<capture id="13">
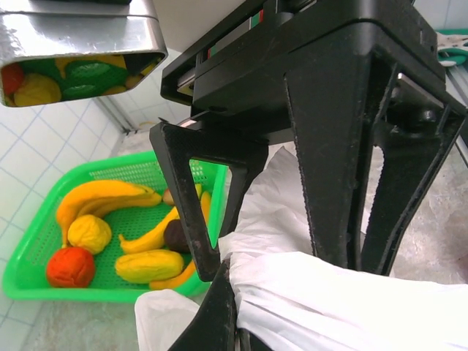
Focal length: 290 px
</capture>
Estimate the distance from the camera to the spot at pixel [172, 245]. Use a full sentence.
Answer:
Measured from the camera, the spot at pixel [172, 245] is 0.448 meters away.
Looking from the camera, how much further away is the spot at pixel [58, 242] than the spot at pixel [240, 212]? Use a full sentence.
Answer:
In this image, the spot at pixel [58, 242] is behind the spot at pixel [240, 212] by roughly 0.388 meters.
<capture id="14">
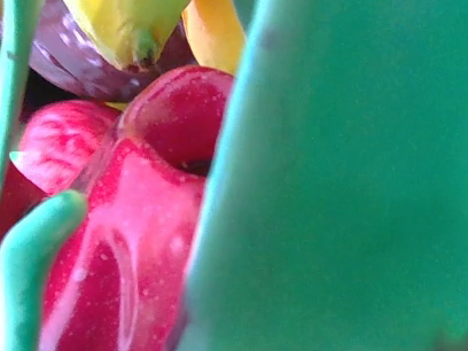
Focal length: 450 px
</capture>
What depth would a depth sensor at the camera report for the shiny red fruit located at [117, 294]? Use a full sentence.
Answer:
The shiny red fruit located at [117, 294] appears at a camera distance of 0.058 meters.
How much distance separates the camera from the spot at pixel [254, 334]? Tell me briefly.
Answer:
The depth of the spot at pixel [254, 334] is 0.055 meters.
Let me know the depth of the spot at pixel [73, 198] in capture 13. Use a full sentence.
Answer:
The spot at pixel [73, 198] in capture 13 appears at a camera distance of 0.516 meters.
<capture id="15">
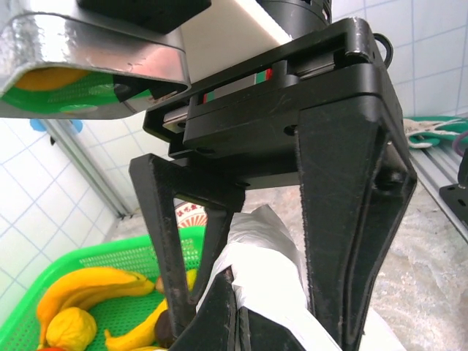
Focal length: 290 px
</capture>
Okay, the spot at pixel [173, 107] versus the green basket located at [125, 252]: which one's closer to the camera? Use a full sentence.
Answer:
Checking the spot at pixel [173, 107] against the green basket located at [125, 252], the one with less depth is the spot at pixel [173, 107].
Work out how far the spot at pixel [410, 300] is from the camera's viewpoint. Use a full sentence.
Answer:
The spot at pixel [410, 300] lies at roughly 0.375 meters from the camera.
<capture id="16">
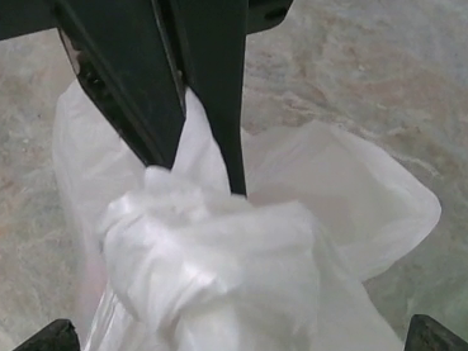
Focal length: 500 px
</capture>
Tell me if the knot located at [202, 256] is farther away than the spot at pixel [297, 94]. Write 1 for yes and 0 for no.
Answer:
0
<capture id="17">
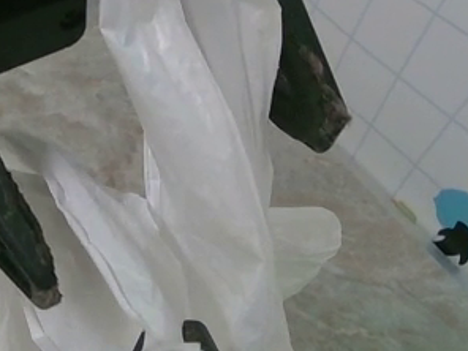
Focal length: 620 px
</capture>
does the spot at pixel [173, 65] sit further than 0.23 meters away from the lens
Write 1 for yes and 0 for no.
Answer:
0
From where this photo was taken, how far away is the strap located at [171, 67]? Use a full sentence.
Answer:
The camera's distance to the strap located at [171, 67] comes out to 0.115 meters.
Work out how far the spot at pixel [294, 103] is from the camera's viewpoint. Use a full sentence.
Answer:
Seen from the camera, the spot at pixel [294, 103] lies at a depth of 0.145 meters.
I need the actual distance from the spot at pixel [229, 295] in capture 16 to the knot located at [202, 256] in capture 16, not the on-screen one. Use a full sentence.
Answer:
The actual distance between the spot at pixel [229, 295] in capture 16 and the knot located at [202, 256] in capture 16 is close to 0.009 meters.
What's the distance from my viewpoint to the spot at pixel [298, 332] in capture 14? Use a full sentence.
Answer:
The distance between the lens and the spot at pixel [298, 332] in capture 14 is 0.056 meters.
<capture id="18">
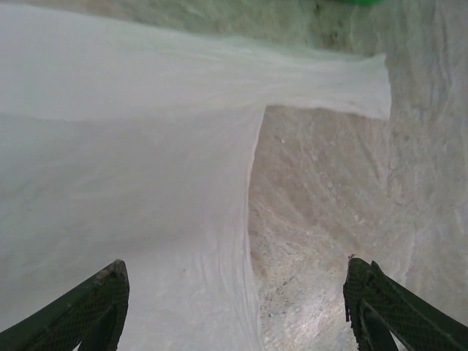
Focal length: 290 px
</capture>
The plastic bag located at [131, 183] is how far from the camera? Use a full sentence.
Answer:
The distance between the lens and the plastic bag located at [131, 183] is 0.192 meters.
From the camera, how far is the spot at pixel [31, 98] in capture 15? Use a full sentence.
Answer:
Measured from the camera, the spot at pixel [31, 98] in capture 15 is 0.073 meters away.
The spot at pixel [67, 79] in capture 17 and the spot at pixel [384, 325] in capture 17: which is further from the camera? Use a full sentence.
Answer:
When the spot at pixel [67, 79] in capture 17 and the spot at pixel [384, 325] in capture 17 are compared by camera distance, the farther is the spot at pixel [67, 79] in capture 17.
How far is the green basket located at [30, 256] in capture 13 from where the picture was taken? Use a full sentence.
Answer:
The range from the camera to the green basket located at [30, 256] in capture 13 is 0.495 meters.
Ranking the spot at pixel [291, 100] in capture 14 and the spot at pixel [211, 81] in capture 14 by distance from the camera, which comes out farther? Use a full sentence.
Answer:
Between the spot at pixel [211, 81] in capture 14 and the spot at pixel [291, 100] in capture 14, the one that lies farther from the camera is the spot at pixel [211, 81] in capture 14.
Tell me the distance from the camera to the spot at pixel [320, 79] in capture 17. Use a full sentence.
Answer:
From where the picture was taken, the spot at pixel [320, 79] in capture 17 is about 0.137 meters away.
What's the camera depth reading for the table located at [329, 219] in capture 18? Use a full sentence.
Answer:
Measured from the camera, the table located at [329, 219] in capture 18 is 0.226 meters away.
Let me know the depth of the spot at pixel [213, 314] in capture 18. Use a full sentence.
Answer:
The spot at pixel [213, 314] in capture 18 has a depth from the camera of 0.187 meters.
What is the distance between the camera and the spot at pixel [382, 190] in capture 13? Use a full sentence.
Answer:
Looking through the camera, the spot at pixel [382, 190] in capture 13 is about 0.099 meters away.
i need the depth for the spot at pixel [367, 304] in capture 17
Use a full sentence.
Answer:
Relative to the camera, the spot at pixel [367, 304] in capture 17 sits at a depth of 0.586 meters.
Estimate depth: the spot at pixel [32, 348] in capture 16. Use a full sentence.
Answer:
The camera's distance to the spot at pixel [32, 348] in capture 16 comes out to 0.079 meters.
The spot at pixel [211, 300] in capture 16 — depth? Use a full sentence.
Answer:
The spot at pixel [211, 300] in capture 16 is at a depth of 0.095 meters.
